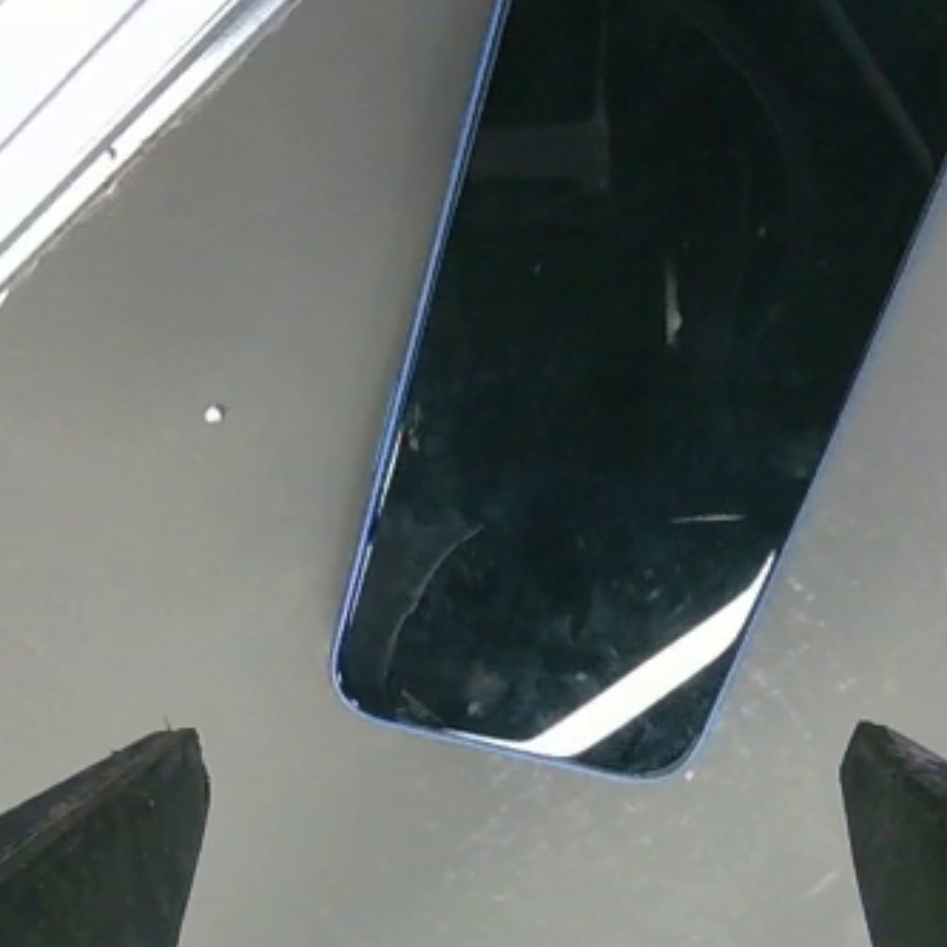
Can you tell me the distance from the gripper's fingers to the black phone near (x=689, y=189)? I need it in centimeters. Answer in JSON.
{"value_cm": 8.9}
